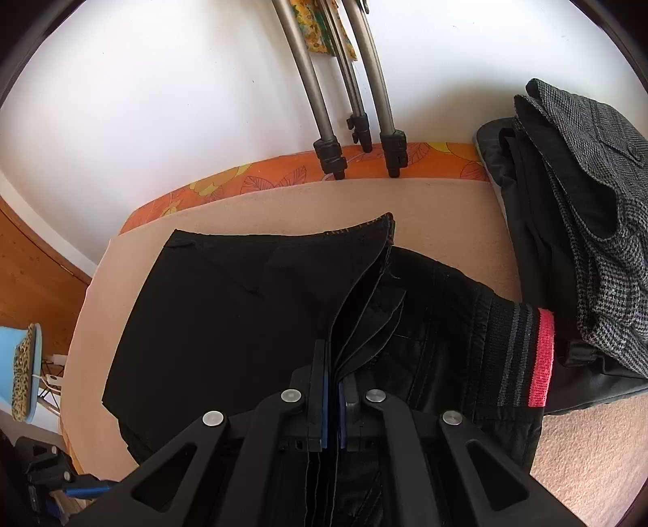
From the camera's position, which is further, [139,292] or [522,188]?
[139,292]

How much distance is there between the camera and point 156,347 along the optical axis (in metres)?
0.21

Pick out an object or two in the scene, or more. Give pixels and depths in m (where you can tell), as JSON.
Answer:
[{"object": "orange flowered sheet", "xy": [227, 183], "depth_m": 0.342}, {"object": "blue chair", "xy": [6, 365]}, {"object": "pants", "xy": [227, 324], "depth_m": 0.195}]

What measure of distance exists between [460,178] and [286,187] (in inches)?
7.61

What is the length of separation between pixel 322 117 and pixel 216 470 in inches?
10.07

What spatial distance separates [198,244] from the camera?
25.3 cm

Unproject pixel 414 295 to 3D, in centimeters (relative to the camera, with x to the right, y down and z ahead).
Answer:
(5.0, 0.8, 13.7)

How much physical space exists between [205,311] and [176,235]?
0.464 ft

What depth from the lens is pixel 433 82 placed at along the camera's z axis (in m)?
0.18

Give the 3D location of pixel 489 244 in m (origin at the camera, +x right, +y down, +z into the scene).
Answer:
(0.130, -0.030, 0.169)

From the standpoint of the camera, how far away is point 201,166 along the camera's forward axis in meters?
0.36

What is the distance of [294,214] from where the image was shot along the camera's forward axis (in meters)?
0.25

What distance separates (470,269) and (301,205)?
0.572 ft

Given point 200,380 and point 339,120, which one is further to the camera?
point 339,120

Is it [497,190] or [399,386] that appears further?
[497,190]

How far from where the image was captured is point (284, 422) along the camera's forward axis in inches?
2.64

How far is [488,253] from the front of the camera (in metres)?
0.17

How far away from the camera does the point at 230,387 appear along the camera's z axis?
16.9cm
